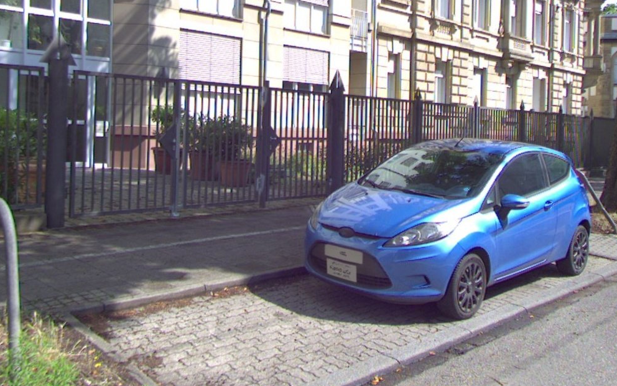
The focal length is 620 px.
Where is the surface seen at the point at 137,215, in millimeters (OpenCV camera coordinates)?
(-2448, 308, 8790)

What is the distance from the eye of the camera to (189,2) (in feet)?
52.3

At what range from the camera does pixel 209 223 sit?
847 centimetres

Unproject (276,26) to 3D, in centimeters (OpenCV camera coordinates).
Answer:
(-95, -476, 1796)

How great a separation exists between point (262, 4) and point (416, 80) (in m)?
7.97

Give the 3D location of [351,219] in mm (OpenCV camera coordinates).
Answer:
(372, 217, 5535)

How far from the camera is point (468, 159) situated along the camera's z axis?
23.4ft

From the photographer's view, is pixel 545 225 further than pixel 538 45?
No

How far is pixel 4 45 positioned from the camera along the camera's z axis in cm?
1302

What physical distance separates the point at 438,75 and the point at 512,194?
1863cm

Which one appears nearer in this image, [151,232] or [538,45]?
[151,232]

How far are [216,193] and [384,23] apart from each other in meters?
12.6

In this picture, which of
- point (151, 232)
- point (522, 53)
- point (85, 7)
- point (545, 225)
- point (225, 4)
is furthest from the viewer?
point (522, 53)

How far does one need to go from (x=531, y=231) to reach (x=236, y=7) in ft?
42.2

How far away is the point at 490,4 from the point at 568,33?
28.8ft

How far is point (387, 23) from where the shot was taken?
21.8 metres

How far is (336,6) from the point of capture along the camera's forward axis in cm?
1977

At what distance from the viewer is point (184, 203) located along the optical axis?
33.1 feet

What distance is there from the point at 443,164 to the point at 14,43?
11.5 meters

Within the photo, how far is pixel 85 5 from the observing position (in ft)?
46.8

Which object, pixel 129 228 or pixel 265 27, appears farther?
pixel 265 27

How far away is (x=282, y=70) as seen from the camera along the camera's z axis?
18.3m

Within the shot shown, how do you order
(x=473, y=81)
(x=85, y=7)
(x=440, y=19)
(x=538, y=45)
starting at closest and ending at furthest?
(x=85, y=7)
(x=440, y=19)
(x=473, y=81)
(x=538, y=45)
